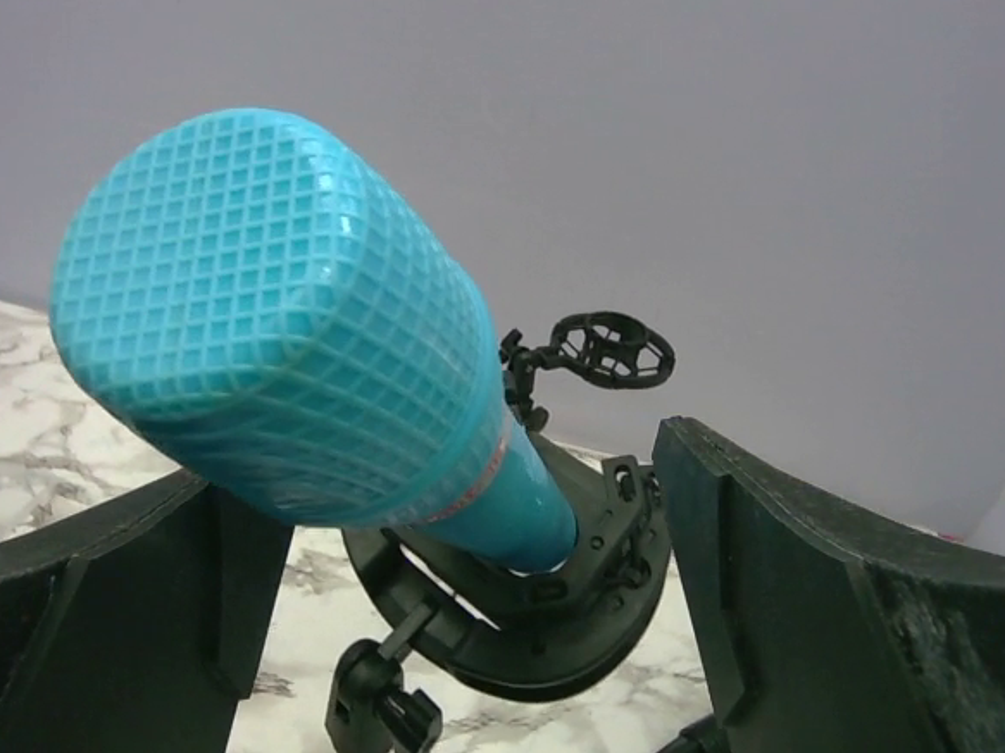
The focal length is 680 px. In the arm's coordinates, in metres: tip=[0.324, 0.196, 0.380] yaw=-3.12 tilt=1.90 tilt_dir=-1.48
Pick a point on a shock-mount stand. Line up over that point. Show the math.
Shock-mount stand: at (542, 636)
Where the gripper would land: (436, 657)
Offset right in the picture ~ 0.028 m
Offset up in the picture ~ 0.000 m
Picture right, in the arm's axes = (cos(yaw), sin(yaw)) = (cos(-3.12), sin(-3.12)) = (-1.000, -0.022)
Picture up, in the arm's axes = (-sin(yaw), cos(yaw)) = (0.022, -1.000)
Move = offset right * picture right + offset up * picture up = 0.028 * (-1.000, -0.022) + 0.000 * (0.022, -1.000) = (-0.028, -0.001) m
Goal = tip + move = (0.324, 0.196) + (-0.028, -0.001) = (0.296, 0.195) m
Distance to move = sqrt((-0.028)**2 + (-0.001)**2) = 0.028 m
Lined up to begin with (within 0.02 m)? 0.028 >= 0.02, so no
